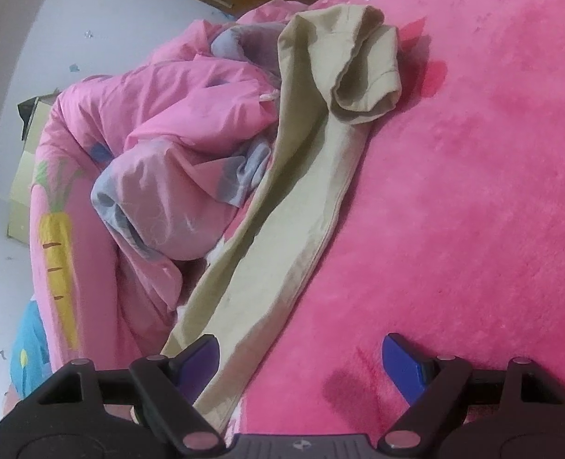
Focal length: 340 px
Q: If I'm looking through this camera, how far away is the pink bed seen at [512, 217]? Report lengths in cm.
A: 10.9 cm
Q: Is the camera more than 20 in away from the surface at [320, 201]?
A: No
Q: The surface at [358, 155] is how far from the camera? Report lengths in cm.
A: 24.1 cm
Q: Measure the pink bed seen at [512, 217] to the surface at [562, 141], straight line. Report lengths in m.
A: 0.037 m
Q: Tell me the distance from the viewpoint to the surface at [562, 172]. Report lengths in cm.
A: 9.3 cm
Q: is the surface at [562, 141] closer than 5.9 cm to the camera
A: No
